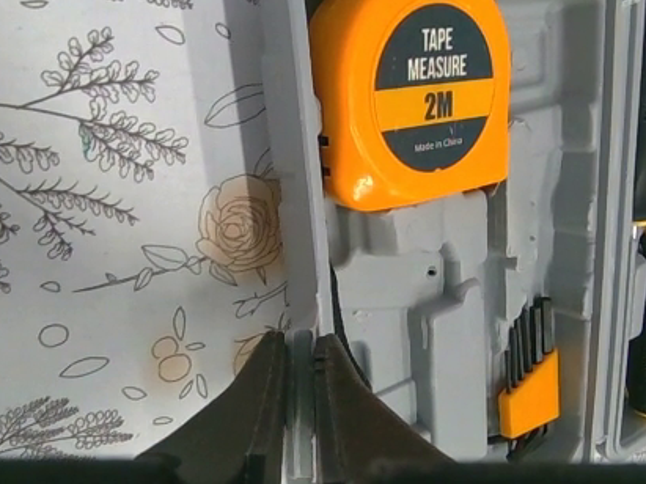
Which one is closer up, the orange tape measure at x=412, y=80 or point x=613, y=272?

the orange tape measure at x=412, y=80

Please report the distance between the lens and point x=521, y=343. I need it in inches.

about 8.6in

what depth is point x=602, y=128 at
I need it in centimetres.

about 20.2cm

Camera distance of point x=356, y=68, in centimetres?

about 13.9cm

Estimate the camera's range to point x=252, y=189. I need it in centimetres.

about 16.1cm

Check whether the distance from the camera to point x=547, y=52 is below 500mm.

yes

